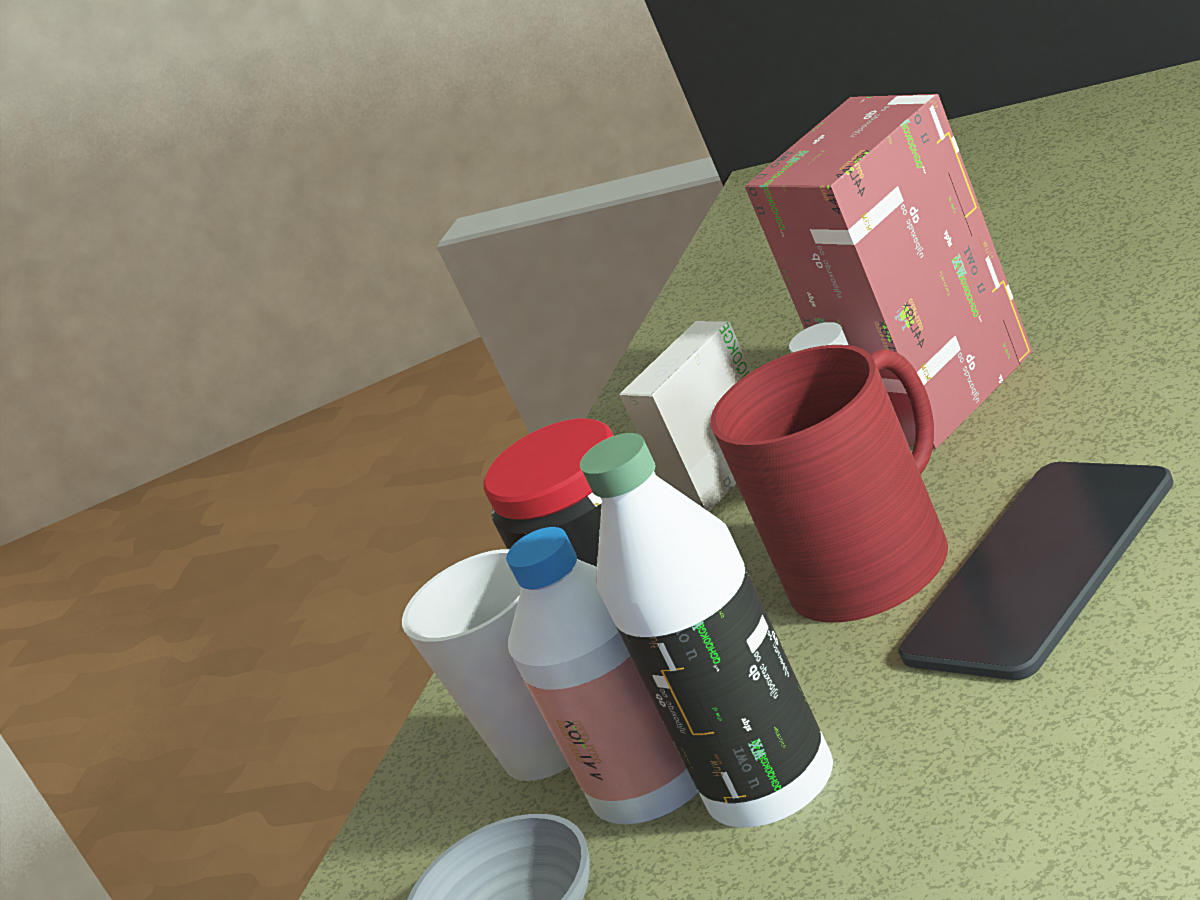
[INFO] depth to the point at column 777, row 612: 116 cm
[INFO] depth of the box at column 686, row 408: 126 cm
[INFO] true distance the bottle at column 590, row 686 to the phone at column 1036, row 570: 23 cm
